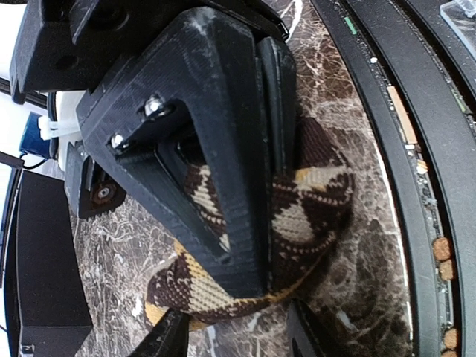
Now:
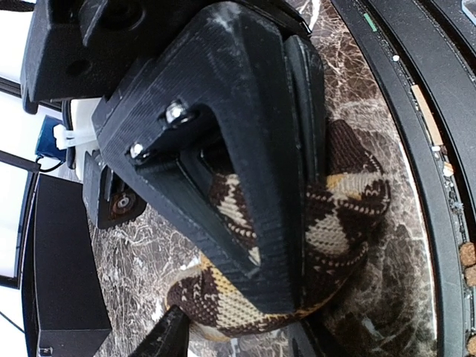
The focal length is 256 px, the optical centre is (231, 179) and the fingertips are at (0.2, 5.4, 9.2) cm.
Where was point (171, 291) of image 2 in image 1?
[149, 285]
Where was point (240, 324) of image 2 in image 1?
[211, 308]
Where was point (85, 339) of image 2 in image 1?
[67, 336]
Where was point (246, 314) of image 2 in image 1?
[217, 298]
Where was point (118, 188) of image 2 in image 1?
[99, 178]
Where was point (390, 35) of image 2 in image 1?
[368, 38]
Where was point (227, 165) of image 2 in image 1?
[200, 157]
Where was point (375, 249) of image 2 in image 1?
[348, 243]
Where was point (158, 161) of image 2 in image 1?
[136, 152]
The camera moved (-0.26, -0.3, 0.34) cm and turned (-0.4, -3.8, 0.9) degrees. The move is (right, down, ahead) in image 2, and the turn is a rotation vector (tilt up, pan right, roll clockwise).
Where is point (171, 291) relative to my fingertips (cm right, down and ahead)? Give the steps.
Same point in image 1: (149, 285)
Lens distortion: too large to triangulate
Depth: about 9.2 cm
Right of the camera: about -2.4 cm
Down from the camera: about 4.4 cm
From the fingertips = (right, down, depth) - fingertips = (-2.4, 4.4, 9.2) - (0.2, 5.4, 9.2) = (-2.6, -1.0, 0.0) cm
Between the fingers? maybe
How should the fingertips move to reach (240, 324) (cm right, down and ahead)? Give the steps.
Same point in image 1: (211, 308)
Lens distortion: too large to triangulate
Depth: about 7.6 cm
Right of the camera: about 0.3 cm
Down from the camera: about 4.8 cm
From the fingertips = (right, down, depth) - fingertips = (0.3, 4.8, 7.6) - (0.2, 5.4, 9.2) = (0.1, -0.6, -1.6) cm
Between the fingers? maybe
